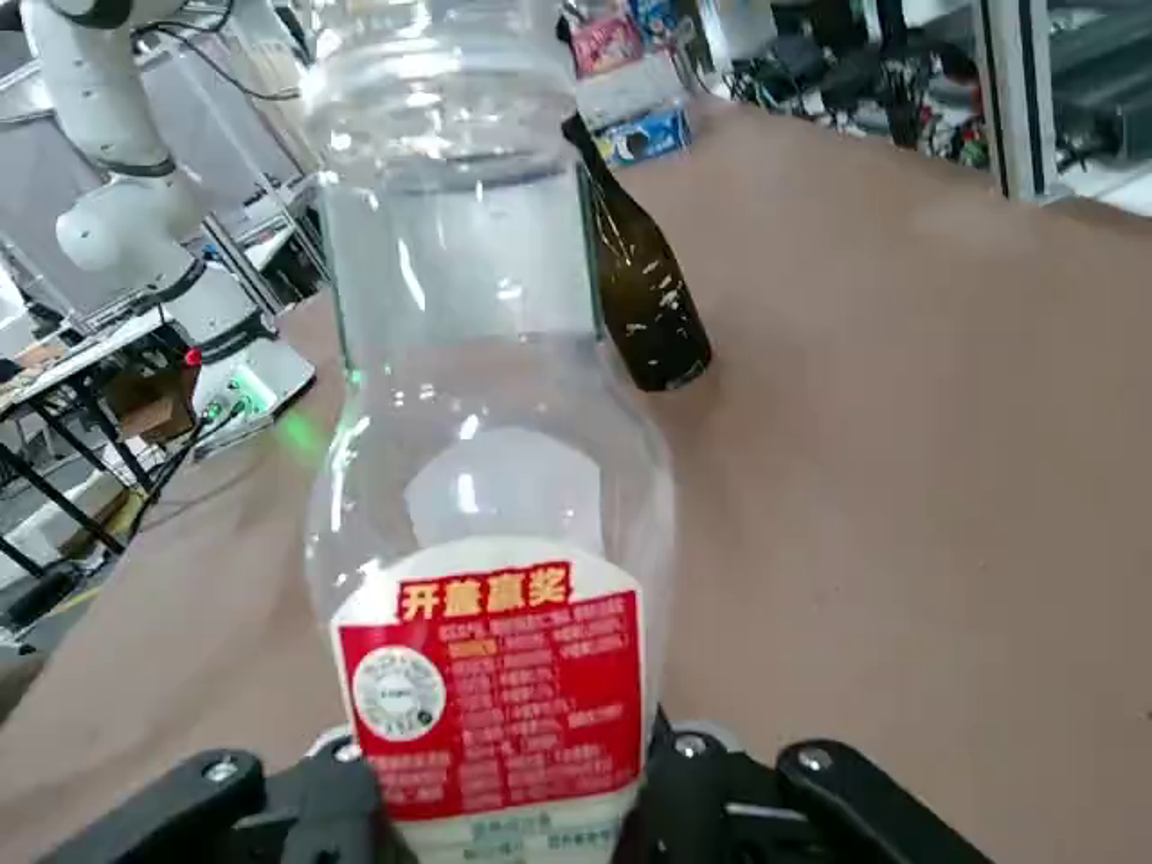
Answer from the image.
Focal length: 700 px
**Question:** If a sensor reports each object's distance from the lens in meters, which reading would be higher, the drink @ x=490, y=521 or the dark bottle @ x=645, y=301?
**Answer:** The dark bottle

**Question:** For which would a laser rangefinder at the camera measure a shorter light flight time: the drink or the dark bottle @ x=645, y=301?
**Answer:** The drink

